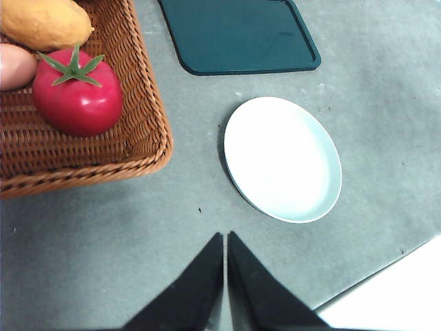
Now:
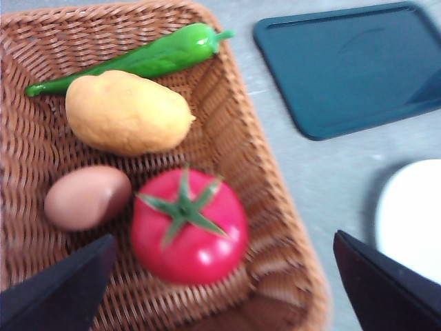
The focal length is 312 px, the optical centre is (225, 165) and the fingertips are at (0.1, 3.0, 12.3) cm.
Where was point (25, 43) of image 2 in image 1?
out of view
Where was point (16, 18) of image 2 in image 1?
out of view
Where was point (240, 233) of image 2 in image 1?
[115, 94]
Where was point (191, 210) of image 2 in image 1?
[79, 72]
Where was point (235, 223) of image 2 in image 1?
[112, 88]
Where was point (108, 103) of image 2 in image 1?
out of view
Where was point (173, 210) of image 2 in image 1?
[65, 69]
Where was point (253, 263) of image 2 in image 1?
[130, 136]
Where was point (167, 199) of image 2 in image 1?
[61, 62]
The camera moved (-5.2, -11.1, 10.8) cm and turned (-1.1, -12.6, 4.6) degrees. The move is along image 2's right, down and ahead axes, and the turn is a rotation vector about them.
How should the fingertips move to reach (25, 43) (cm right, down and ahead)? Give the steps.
In image 1: out of view, so can't triangulate
Depth by eye ≈ 26.4 cm
Right of the camera = (x − centre x) × depth / focal length = (25 − 225) × 26.4 / 312 = -16.9 cm
Down from the camera = (y − centre y) × depth / focal length = (43 − 165) × 26.4 / 312 = -10.3 cm
From the fingertips = (right, down, depth) − fingertips = (-16.9, -10.3, 26.4) − (0.1, 3.0, 12.3) = (-17.0, -13.3, 14.1) cm
Is that point where the fingertips would close? no
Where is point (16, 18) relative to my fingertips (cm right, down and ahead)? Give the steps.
In image 1: out of view, so can't triangulate
Depth by eye ≈ 25.4 cm
Right of the camera = (x − centre x) × depth / focal length = (16 − 225) × 25.4 / 312 = -17.0 cm
Down from the camera = (y − centre y) × depth / focal length = (18 − 165) × 25.4 / 312 = -12.0 cm
From the fingertips = (right, down, depth) − fingertips = (-17.0, -12.0, 25.4) − (0.1, 3.0, 12.3) = (-17.1, -15.0, 13.1) cm
Is that point where the fingertips would close? no
